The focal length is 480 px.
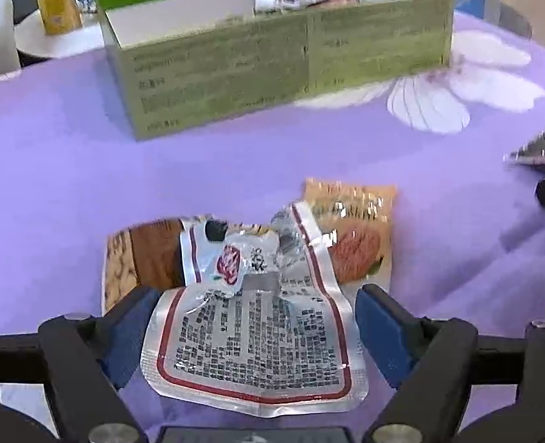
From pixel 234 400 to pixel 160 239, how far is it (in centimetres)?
10.1

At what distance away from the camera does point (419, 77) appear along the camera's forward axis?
38.6 cm

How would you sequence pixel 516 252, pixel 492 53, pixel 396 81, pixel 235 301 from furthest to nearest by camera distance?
pixel 492 53 → pixel 396 81 → pixel 516 252 → pixel 235 301

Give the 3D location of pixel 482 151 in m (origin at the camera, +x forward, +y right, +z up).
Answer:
(0.298, 0.139, 0.044)

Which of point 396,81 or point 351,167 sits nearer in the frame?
point 351,167

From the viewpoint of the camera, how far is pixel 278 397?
134 millimetres

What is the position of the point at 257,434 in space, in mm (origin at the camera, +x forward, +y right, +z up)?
(64, -2, -30)

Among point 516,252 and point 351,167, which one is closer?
point 516,252

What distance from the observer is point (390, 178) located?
0.924 feet

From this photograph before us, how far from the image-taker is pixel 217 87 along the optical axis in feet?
1.081

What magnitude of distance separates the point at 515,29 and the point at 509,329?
109.3cm

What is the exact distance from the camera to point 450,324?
0.099 metres

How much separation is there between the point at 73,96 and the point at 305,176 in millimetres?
239

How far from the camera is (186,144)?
0.321 metres

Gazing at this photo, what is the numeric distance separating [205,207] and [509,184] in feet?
0.599

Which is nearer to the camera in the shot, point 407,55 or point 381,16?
point 381,16

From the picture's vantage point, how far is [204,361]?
0.451 feet

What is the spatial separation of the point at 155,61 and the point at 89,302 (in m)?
0.165

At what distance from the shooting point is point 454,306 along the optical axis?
20.8 cm

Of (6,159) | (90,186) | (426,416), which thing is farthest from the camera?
(6,159)

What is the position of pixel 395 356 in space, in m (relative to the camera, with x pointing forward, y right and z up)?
(0.109, 0.029, -0.032)

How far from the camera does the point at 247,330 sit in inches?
5.65

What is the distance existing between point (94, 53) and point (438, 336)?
49.0 centimetres
